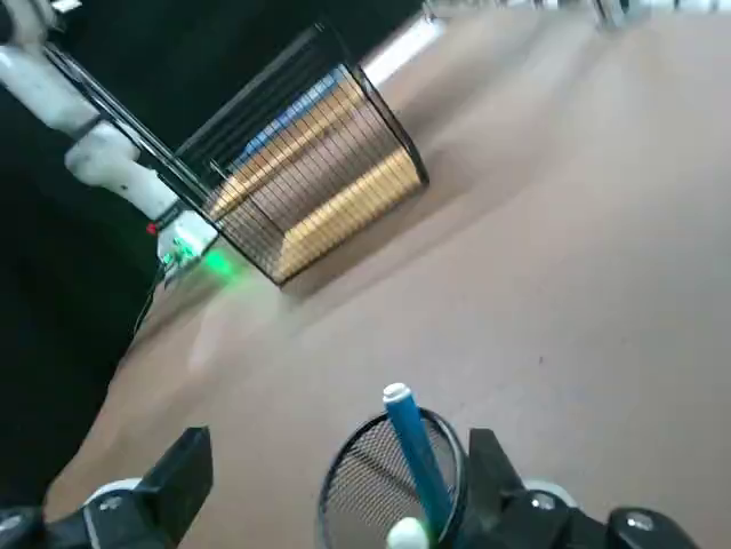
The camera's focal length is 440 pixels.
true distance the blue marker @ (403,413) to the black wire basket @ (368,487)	0.070m
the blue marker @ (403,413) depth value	0.224m
